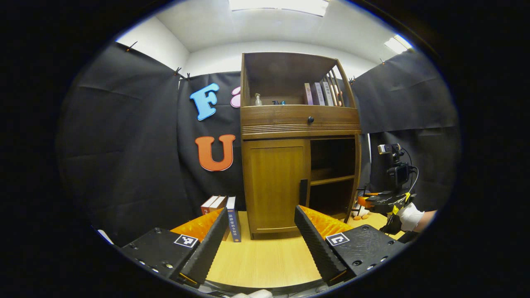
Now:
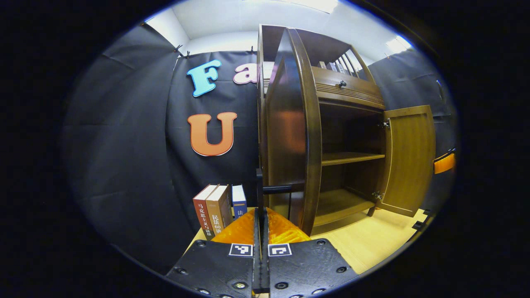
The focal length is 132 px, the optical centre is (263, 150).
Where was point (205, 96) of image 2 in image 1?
[208, 120]
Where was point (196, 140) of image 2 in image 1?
[203, 159]
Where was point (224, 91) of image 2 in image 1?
[223, 115]
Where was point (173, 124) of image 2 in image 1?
[183, 144]
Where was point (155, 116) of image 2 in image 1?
[167, 139]
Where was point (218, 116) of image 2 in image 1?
[220, 138]
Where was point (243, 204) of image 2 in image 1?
[232, 211]
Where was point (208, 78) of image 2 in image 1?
[208, 103]
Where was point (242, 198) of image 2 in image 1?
[232, 207]
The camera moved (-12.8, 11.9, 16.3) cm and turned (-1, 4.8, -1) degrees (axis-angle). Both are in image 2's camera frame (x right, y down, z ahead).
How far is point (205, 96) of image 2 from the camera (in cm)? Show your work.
Same point in image 1: (208, 120)
Lens distortion: too large to triangulate
Depth by eye ≈ 78.1 cm
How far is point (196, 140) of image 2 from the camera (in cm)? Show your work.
Same point in image 1: (203, 159)
Lens distortion: too large to triangulate
Depth by eye ≈ 77.3 cm
